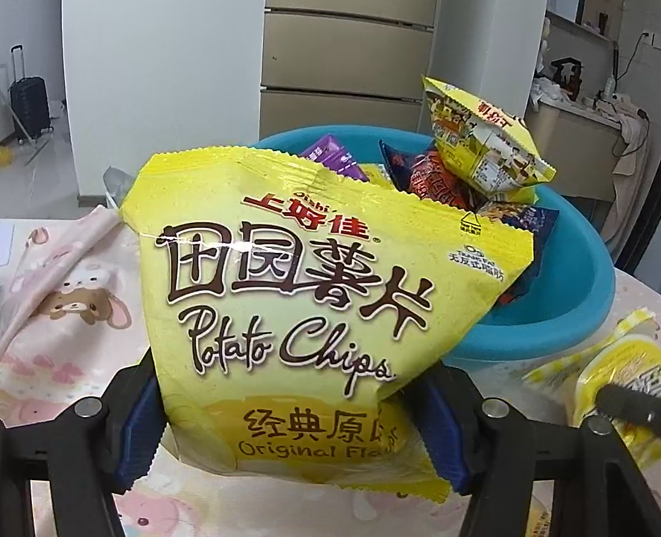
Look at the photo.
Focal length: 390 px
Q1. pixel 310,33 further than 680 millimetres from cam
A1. yes

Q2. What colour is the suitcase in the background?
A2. Black

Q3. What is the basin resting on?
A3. It rests on a table covered with a pale pink cartoon-print cloth.

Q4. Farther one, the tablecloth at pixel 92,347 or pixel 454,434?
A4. The tablecloth at pixel 92,347, it's more distant.

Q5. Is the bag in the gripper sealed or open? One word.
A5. Sealed

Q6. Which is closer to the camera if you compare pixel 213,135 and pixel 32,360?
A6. It looks like pixel 32,360 is nearer.

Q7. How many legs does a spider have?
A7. Eight legs

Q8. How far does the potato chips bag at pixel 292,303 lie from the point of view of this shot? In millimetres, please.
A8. Around 86 millimetres.

